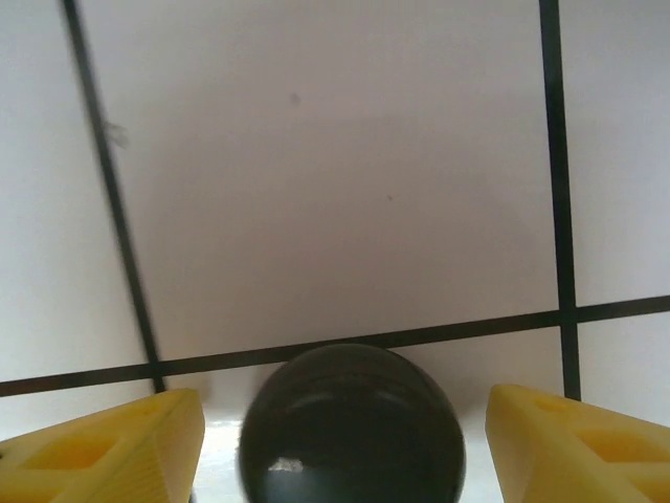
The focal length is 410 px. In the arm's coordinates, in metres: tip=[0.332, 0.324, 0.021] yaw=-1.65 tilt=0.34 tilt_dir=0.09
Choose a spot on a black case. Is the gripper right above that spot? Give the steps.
Black case: at (351, 435)
Where the gripper would land: (343, 408)
Error right in the image ≈ 0.002 m
Error up in the image ≈ 0.000 m
Image right, in the arm's axes = (cos(yaw), sin(yaw)) = (cos(-1.65), sin(-1.65)) = (-0.079, -0.997)
Image up, in the arm's axes = (-sin(yaw), cos(yaw)) = (0.997, -0.079)
Move = error right * image right + error up * image up = 0.002 * (-0.079, -0.997) + 0.000 * (0.997, -0.079) = (0.000, -0.002) m
New position = tip + move = (0.332, 0.324) + (0.000, -0.002) = (0.332, 0.322) m
Distance to move = sqrt(0.000^2 + (-0.002)^2) = 0.002 m
Lined up (within 0.02 m)? 0.002 < 0.02, so yes
